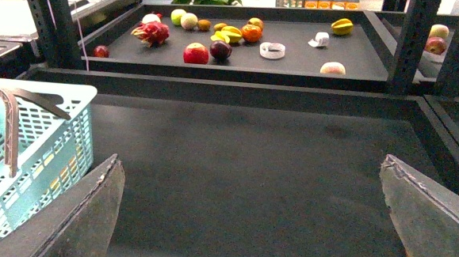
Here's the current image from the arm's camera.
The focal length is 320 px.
Determine if the basket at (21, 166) is positioned left of the end effector. -> yes
How far is the basket displaced vertically from the end effector's aim, in the end effector frame? Answer in mm. -> 231 down
In the approach direction, what's the distance between the fingertips and the basket? Answer in mm. Leave out the unit. -> 240
